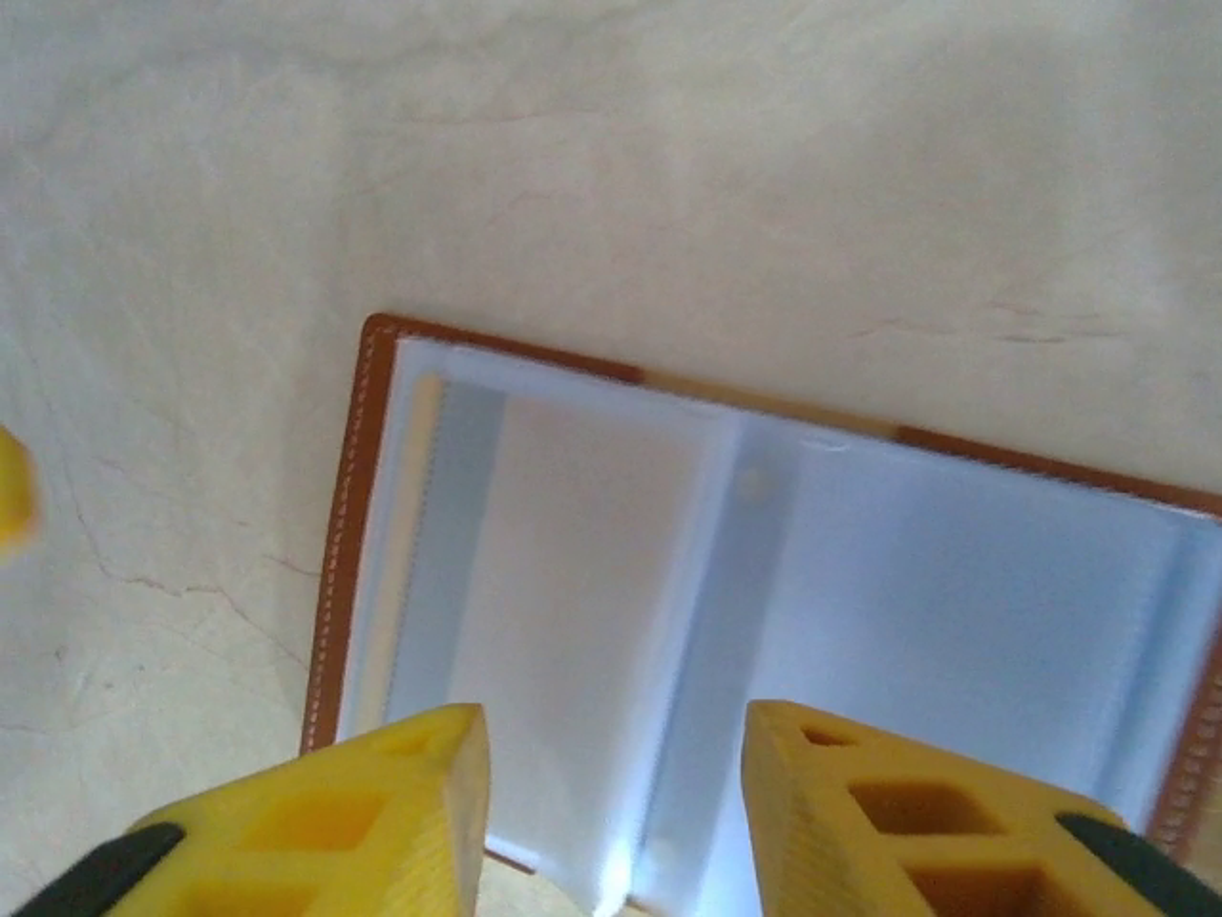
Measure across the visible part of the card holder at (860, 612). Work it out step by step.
Actual size ≈ 14.6 cm
Edges: (357, 590), (1161, 775)
Size in the image = √((1161 - 357)² + (775 - 590)²) = 825 px
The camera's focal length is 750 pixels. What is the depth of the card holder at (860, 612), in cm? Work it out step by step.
Distance from the camera = focal length · actual size / size in the image = 750 · 14.6 / 825 = 13.3 cm
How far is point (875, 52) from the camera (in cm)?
12.2
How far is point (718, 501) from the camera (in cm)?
12.8
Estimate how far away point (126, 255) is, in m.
0.169
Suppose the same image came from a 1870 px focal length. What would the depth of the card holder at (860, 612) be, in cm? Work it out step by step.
Distance from the camera = focal length · actual size / size in the image = 1870 · 14.6 / 825 = 33.1 cm
